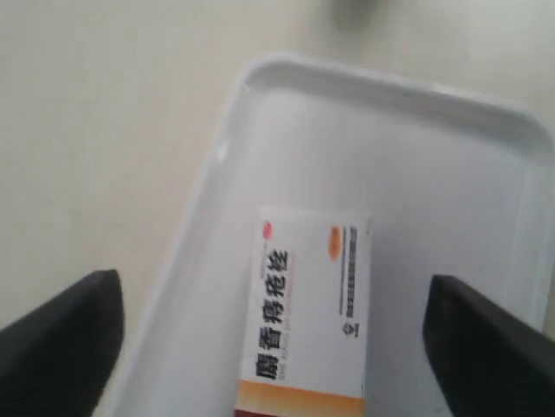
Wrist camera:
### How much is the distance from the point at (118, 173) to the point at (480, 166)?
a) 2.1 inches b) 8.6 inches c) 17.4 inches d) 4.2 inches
b

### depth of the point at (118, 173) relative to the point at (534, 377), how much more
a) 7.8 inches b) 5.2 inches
a

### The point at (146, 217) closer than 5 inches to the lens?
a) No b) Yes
a

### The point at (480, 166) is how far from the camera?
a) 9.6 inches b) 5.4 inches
a

